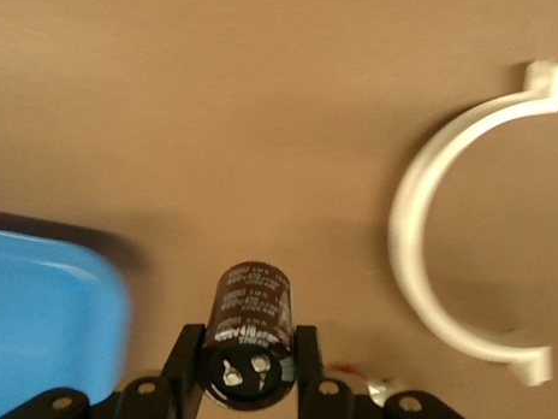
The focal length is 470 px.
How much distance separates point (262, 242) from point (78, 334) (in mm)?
126

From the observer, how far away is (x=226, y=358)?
133 mm

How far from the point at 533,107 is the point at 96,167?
0.25 metres

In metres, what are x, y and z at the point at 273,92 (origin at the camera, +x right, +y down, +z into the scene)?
(-0.003, -0.067, 0.263)

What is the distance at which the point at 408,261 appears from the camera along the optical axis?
272 mm

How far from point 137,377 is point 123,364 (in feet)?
0.63

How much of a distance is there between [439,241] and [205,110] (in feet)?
0.54

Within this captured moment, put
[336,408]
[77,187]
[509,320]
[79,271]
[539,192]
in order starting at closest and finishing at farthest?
1. [336,408]
2. [79,271]
3. [77,187]
4. [539,192]
5. [509,320]

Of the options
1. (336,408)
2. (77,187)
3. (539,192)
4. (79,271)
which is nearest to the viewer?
(336,408)

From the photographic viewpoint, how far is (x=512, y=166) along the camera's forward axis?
28.5 centimetres

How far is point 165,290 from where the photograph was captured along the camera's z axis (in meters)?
0.29

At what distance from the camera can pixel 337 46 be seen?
25.9 cm

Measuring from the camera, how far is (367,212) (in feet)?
0.94

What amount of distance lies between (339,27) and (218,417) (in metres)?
0.26

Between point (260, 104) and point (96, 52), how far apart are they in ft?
0.31

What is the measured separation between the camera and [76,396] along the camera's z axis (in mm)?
114

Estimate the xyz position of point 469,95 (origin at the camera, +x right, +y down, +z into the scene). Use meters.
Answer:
(0.112, -0.067, 0.272)

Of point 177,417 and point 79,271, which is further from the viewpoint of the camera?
point 79,271

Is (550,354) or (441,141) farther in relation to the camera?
(550,354)

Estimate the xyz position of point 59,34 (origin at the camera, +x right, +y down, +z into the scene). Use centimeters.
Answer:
(-11.8, -9.4, 24.6)

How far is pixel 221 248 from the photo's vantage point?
0.28 m

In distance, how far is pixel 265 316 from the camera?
13.9 centimetres
